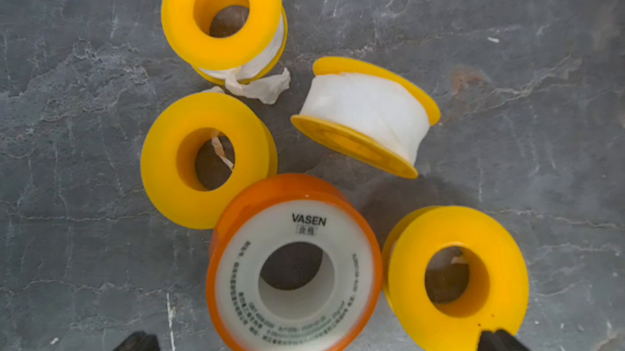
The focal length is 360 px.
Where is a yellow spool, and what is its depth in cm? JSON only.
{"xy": [200, 116], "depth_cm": 16.4}
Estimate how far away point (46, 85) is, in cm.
19.5
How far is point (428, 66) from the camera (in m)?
0.186
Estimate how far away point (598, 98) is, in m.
0.180
